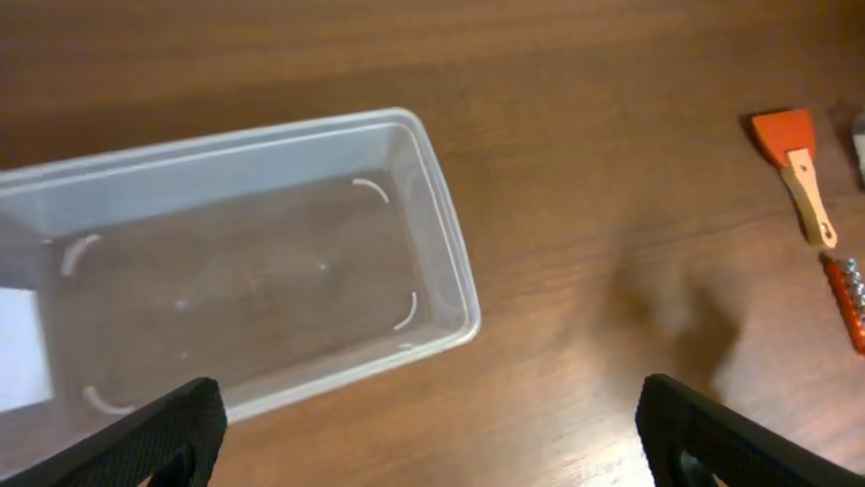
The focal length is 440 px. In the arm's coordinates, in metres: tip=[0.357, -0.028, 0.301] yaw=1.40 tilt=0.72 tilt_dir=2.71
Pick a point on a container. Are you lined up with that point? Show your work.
Container: at (241, 257)
Where the gripper would land if lowered straight down: (361, 363)
Gap right in the image ≈ -0.103 m
Gap up in the image ≈ 0.087 m
Image right, in the arm's axes = (cos(yaw), sin(yaw)) = (cos(1.40), sin(1.40)) = (0.170, 0.985)
Image up, in the arm's axes = (-sin(yaw), cos(yaw)) = (-0.985, 0.170)
Move = gap right × image right + gap up × image up = -0.103 × (0.170, 0.985) + 0.087 × (-0.985, 0.170) = (-0.103, -0.087) m
Target = tip + move = (0.357, -0.028) + (-0.103, -0.087) = (0.254, -0.115) m
Distance to move = √((-0.103)² + (-0.087)²) = 0.135 m
Lined up (within 0.02 m)? 0.135 ≥ 0.02, so no
